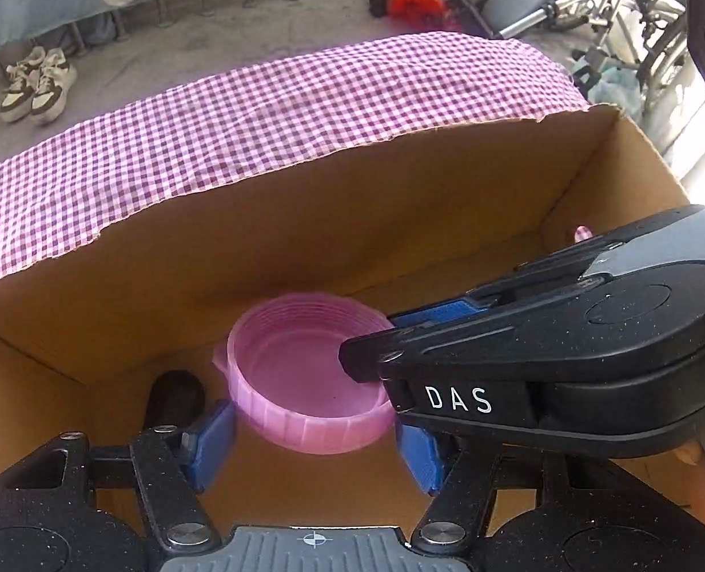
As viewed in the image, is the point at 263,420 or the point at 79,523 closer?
the point at 79,523

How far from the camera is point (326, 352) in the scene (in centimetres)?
16.4

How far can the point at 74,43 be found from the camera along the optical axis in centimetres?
95.2

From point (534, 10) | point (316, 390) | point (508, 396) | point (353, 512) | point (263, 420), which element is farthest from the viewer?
point (534, 10)

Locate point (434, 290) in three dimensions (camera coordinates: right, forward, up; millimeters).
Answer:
(45, 232, -2)

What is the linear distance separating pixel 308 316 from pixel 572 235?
171mm

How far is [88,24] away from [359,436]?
1.411 meters

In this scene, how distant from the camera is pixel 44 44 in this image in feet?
2.899

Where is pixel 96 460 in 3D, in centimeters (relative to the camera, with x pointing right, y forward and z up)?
(-5.5, 7.6, -3.8)

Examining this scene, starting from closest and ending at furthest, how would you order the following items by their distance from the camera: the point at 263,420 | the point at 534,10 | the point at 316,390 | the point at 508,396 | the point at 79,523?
1. the point at 79,523
2. the point at 508,396
3. the point at 263,420
4. the point at 316,390
5. the point at 534,10

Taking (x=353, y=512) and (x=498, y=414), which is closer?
(x=498, y=414)

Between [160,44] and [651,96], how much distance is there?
1.401m

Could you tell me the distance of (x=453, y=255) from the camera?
23.8 cm

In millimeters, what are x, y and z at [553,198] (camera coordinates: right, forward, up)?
(119, 232, 53)

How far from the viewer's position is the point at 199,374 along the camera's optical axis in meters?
0.199

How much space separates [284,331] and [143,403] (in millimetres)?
87

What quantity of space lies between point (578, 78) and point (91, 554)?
1.168 m

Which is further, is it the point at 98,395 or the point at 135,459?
the point at 98,395

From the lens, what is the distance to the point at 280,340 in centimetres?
16.5

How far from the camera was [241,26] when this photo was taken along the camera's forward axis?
1101mm

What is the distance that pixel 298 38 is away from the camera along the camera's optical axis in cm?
108.6

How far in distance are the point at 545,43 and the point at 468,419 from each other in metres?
1.561

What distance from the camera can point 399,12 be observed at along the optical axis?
107.7 cm
